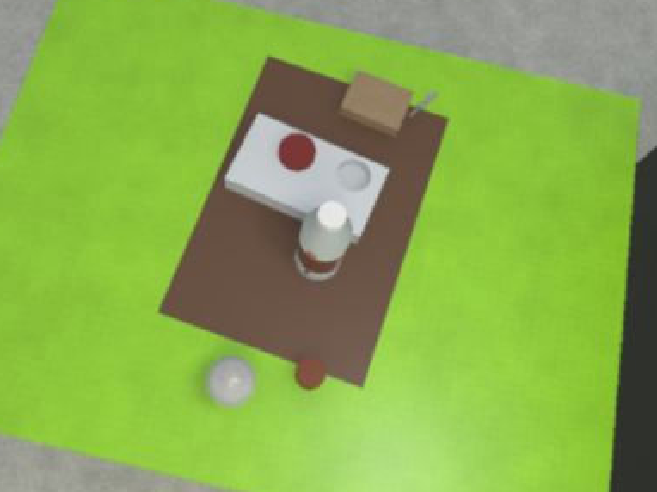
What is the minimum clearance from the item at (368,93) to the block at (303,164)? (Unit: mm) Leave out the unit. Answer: 59
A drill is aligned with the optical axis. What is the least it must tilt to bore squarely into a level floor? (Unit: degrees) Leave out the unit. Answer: 19
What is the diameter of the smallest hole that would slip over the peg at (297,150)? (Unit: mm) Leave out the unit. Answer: 48
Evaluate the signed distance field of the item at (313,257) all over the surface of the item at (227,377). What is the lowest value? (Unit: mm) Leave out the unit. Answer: 130
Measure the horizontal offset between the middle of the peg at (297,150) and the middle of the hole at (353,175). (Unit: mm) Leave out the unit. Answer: 76
